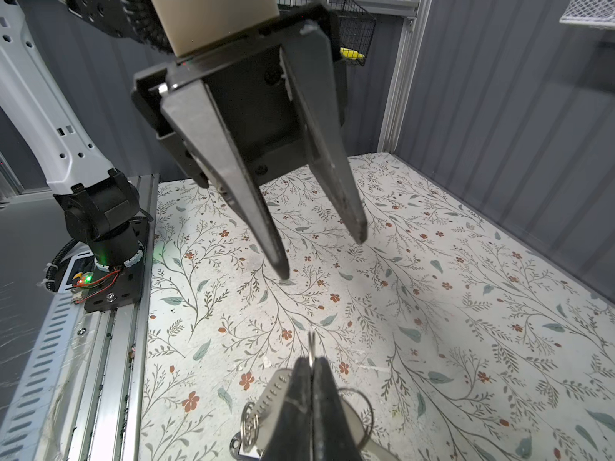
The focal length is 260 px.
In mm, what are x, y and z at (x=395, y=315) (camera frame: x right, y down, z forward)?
(136, 123, 399)

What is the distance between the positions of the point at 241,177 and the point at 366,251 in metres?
0.436

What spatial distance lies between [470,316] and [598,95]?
1.357 feet

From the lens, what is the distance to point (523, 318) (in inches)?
15.91

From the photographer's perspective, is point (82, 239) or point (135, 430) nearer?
point (135, 430)

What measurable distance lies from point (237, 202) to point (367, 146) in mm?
890

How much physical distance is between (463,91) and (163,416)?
32.95 inches

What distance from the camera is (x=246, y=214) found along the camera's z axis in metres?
0.094

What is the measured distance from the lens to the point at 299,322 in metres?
0.386

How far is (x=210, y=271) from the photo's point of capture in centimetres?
45.4

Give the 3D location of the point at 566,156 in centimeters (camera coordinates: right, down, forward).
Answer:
(49.2, -13.1, 47.7)

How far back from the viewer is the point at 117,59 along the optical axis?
551mm

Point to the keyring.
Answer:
[273,393]

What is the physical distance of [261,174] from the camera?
0.515ft

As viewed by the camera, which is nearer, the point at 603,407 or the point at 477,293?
the point at 603,407

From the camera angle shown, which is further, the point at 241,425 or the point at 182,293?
the point at 182,293

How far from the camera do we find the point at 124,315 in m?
0.385

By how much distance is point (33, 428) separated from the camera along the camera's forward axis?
28.1 cm
